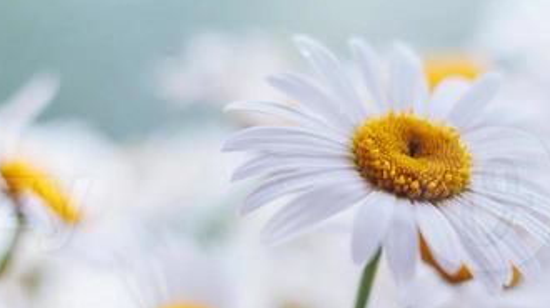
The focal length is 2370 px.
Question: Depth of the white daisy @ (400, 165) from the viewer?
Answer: 28.5 centimeters.

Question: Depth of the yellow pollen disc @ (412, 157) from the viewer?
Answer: 28.8 centimeters.

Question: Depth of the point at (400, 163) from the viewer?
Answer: 28.5 centimeters.

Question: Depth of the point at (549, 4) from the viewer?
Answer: 41.8 centimeters.

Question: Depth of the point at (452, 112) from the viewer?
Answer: 29.5 centimeters.

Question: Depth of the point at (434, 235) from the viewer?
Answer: 28.0 centimeters.

